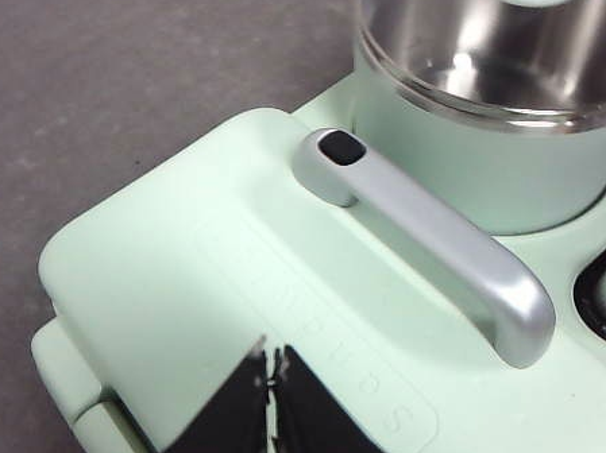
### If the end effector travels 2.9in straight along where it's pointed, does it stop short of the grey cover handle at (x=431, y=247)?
yes

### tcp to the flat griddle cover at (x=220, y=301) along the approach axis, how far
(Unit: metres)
0.150m

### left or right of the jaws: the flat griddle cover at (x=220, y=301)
left

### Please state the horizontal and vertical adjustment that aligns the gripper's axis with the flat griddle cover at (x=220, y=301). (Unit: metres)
left 0.025m, down 0.065m

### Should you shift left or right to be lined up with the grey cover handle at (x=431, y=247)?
right

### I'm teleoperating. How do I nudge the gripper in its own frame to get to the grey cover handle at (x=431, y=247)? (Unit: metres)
right 0.065m, down 0.029m, forward 0.130m

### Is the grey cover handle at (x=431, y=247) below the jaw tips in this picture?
no

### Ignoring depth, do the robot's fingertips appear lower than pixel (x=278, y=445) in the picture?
no

